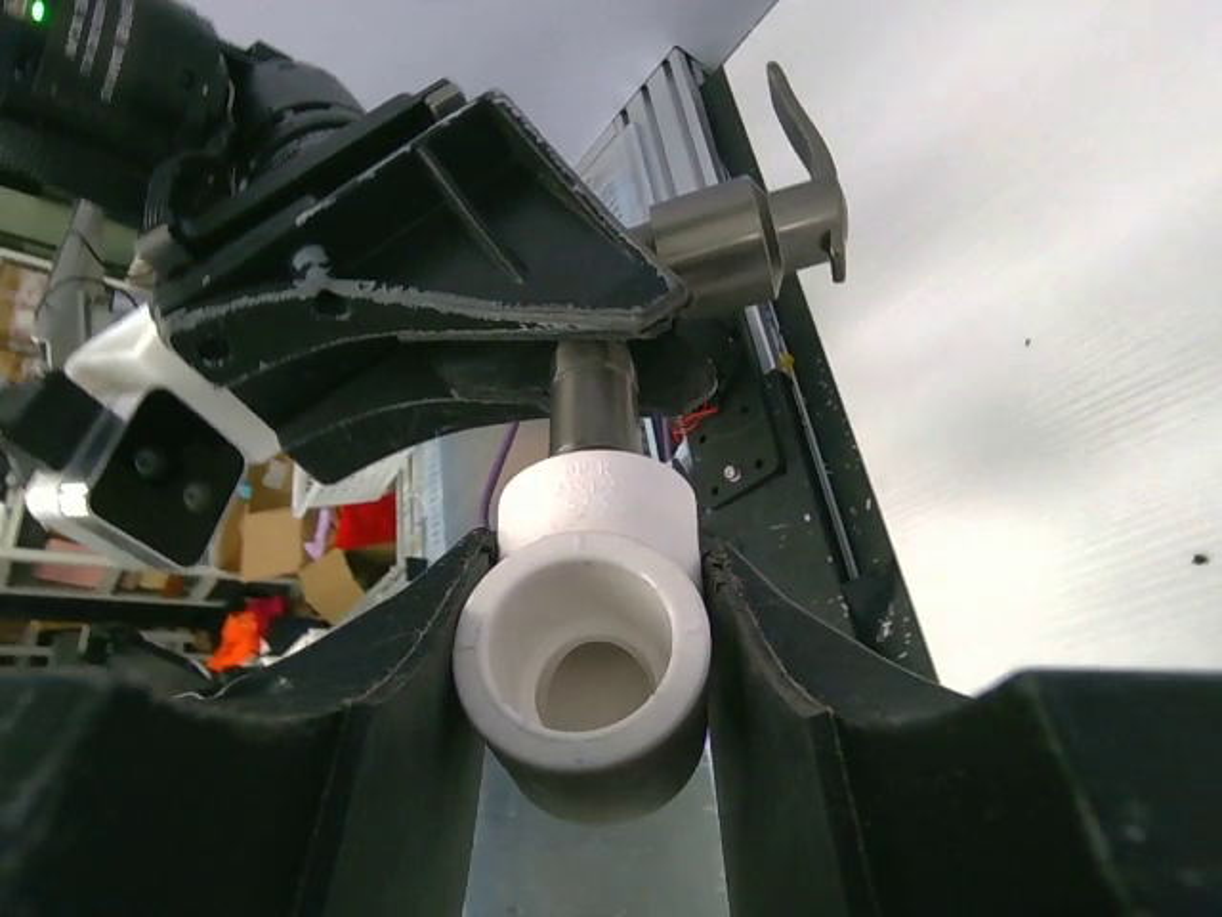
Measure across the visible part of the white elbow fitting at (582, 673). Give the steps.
True span ≈ 5.9 cm
Opposite edges: (582, 451), (582, 820)
Apparent span = 820 - 451 = 369 px
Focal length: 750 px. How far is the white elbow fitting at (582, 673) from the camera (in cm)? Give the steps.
Depth = focal length * true span / apparent span = 750 * 5.9 / 369 = 12.0 cm
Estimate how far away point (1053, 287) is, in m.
0.35
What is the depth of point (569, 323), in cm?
15.7
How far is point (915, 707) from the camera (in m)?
0.07
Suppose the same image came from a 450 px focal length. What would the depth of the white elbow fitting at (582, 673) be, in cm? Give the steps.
Depth = focal length * true span / apparent span = 450 * 5.9 / 369 = 7.2 cm
